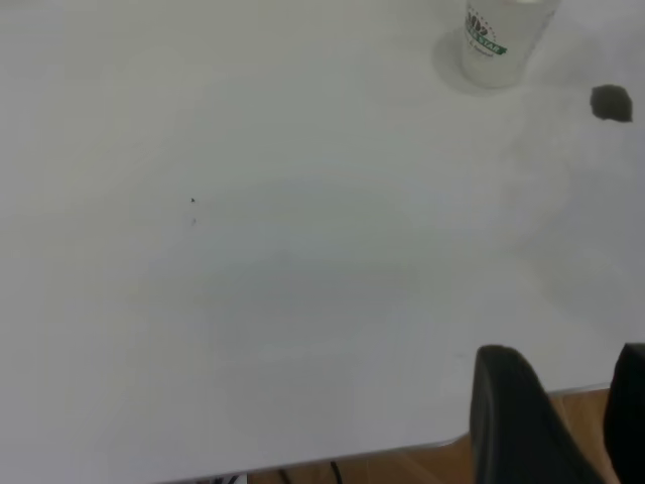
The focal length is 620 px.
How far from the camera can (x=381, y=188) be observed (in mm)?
548

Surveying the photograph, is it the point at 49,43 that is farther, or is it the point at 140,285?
the point at 49,43

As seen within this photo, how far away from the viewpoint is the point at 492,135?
0.570m

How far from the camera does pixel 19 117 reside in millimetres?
593

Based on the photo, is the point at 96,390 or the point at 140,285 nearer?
the point at 96,390

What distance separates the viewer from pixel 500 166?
55.5 centimetres

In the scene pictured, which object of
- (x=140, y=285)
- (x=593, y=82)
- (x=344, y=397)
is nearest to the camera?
(x=344, y=397)

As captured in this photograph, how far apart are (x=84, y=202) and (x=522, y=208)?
0.384 metres

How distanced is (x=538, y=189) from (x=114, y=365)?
383mm

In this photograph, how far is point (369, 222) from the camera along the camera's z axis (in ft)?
1.752

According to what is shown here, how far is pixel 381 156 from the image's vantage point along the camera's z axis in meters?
0.563

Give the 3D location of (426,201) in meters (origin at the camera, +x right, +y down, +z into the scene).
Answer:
(0.085, -0.042, 0.541)

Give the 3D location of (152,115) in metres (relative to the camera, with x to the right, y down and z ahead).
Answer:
(-0.168, -0.127, 0.590)

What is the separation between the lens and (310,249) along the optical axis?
1.718 feet

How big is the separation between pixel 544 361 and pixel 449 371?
2.88 inches

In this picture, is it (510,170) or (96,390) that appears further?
(510,170)

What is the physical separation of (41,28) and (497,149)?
47.6cm

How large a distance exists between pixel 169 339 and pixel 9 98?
30.5 centimetres

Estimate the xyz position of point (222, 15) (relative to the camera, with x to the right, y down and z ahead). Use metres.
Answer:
(-0.111, -0.243, 0.645)

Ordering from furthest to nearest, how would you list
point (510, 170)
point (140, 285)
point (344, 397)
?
1. point (510, 170)
2. point (140, 285)
3. point (344, 397)

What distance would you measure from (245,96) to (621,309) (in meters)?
0.383

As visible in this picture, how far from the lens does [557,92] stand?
590mm

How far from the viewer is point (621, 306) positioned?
49.5cm
